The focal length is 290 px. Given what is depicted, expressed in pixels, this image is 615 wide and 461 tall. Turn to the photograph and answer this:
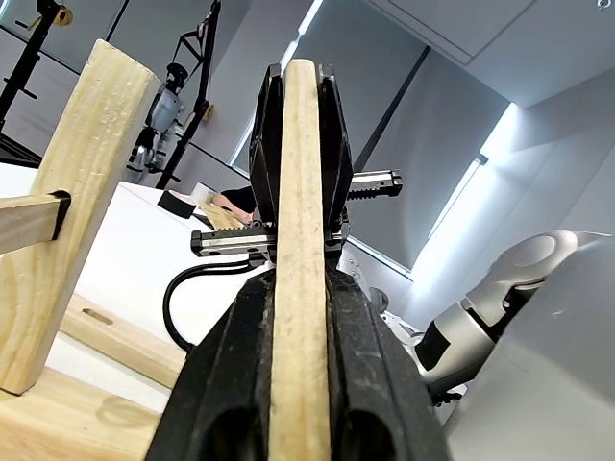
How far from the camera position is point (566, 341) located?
0.619 feet

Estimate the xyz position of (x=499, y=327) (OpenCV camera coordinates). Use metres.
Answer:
(0.183, 0.074, 0.280)

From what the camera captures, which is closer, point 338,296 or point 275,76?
point 338,296

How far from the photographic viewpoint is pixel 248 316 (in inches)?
2.58

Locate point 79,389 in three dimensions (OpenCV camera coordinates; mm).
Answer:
(-169, 102, 215)

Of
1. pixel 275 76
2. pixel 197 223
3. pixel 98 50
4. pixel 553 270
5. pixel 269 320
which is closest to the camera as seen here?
pixel 269 320

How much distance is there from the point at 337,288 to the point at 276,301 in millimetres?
16

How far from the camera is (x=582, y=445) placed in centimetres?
15.9

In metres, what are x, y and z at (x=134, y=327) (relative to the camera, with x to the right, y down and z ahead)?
(-0.184, 0.080, 0.309)

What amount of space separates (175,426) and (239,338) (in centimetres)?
1.8

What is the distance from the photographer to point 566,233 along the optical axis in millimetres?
255

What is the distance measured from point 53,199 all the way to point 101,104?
0.07m

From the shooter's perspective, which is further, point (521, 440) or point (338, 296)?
point (521, 440)

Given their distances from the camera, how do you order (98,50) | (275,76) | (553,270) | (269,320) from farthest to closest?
(553,270) > (98,50) > (275,76) > (269,320)

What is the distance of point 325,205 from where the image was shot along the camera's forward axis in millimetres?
104

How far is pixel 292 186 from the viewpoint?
86mm

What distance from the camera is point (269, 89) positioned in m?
0.10

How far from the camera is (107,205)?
0.20 meters

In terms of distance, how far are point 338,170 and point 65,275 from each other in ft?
0.65

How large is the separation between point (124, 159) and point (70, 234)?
0.06 metres

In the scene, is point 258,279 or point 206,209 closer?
point 258,279

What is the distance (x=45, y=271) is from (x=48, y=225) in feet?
0.11

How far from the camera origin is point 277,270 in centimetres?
7.3
